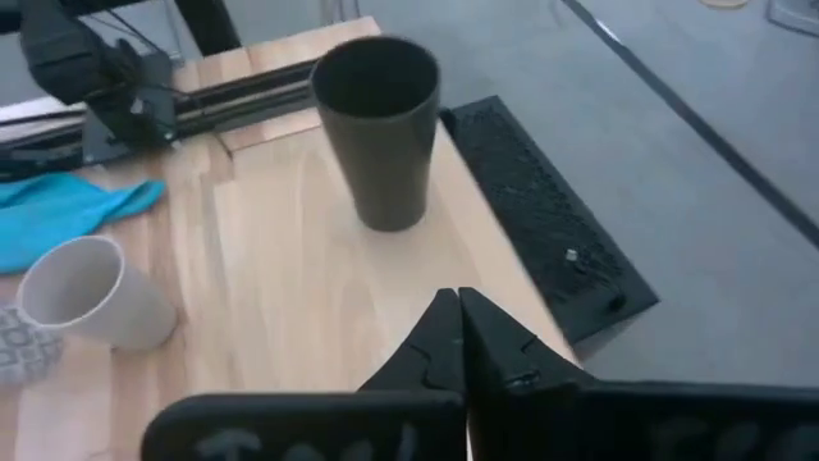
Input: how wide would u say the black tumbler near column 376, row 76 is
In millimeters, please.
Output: 67 mm
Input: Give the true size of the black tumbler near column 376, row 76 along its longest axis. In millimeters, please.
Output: 138 mm
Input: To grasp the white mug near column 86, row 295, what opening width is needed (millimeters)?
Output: 85 mm
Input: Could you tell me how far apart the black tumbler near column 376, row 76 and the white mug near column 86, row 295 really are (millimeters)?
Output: 364 mm
